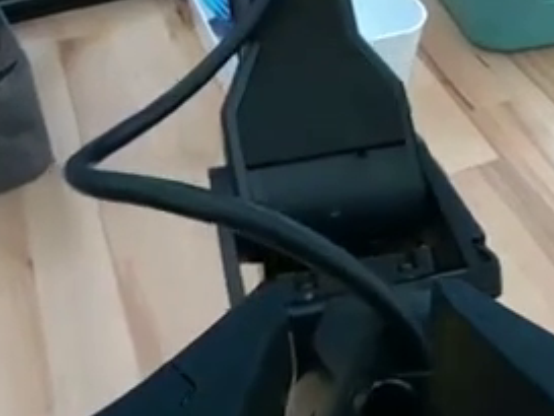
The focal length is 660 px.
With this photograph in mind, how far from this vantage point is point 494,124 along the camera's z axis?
0.482 m

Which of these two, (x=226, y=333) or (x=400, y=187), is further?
(x=400, y=187)

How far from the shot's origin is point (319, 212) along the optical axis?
164mm

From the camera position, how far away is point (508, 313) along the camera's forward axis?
0.291ft

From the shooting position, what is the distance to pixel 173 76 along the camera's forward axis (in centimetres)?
53.2

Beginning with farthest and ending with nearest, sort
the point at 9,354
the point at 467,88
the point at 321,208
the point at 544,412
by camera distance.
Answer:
the point at 467,88 → the point at 9,354 → the point at 321,208 → the point at 544,412

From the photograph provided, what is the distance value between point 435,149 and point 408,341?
0.359m

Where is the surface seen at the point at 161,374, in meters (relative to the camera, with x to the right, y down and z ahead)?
(-0.012, 0.018, 0.071)

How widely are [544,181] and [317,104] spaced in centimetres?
32.5

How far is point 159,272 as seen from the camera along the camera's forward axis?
1.334ft

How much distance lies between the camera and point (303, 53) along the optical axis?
169mm

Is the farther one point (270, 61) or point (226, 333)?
point (270, 61)

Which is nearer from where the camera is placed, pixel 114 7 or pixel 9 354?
pixel 9 354

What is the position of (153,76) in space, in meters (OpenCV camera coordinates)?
(-0.099, -0.107, 0.533)

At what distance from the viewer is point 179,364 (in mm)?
74

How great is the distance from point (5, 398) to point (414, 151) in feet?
0.930

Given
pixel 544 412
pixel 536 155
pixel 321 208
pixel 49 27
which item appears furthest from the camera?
pixel 49 27

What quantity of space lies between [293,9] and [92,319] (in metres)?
0.269

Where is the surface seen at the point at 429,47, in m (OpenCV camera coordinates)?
(0.129, -0.135, 0.546)

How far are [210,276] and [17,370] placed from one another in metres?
0.118

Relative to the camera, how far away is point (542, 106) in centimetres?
49.3

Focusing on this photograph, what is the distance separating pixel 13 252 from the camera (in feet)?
1.379

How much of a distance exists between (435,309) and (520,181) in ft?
1.218
